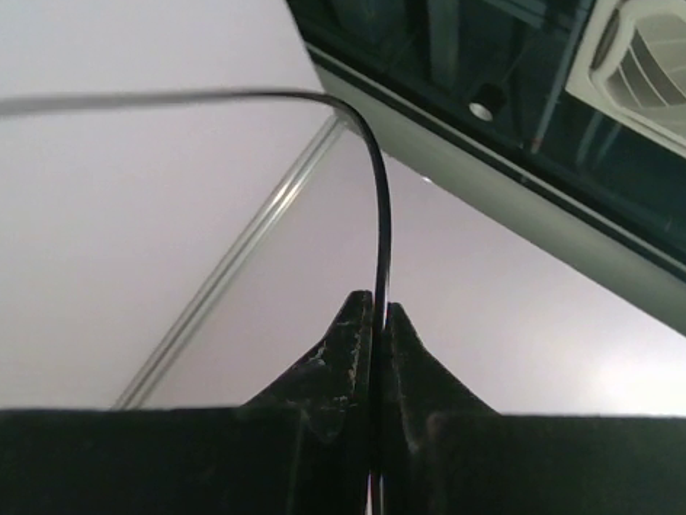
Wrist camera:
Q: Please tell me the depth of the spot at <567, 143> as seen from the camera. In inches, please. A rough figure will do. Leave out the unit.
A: 127
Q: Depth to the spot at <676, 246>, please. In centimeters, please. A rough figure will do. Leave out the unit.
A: 325
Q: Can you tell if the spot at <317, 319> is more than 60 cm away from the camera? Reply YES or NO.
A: YES
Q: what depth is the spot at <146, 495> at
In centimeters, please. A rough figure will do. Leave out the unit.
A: 3
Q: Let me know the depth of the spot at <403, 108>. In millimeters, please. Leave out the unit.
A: 3762
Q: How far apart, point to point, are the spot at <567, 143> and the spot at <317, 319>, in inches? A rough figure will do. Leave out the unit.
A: 105
